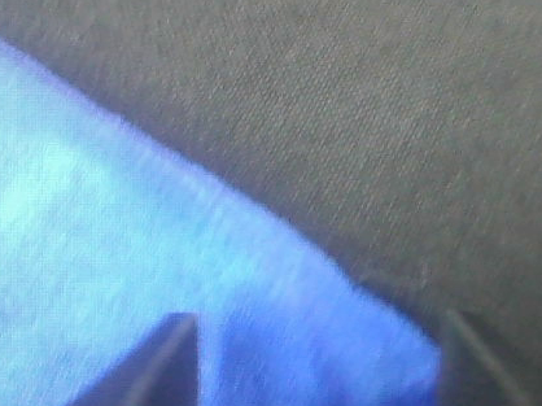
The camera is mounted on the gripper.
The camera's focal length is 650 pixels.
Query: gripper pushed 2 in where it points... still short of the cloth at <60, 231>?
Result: no
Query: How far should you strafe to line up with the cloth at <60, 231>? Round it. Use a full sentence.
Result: The lateral offset of the cloth at <60, 231> from the gripper fingertips is 2 in left.
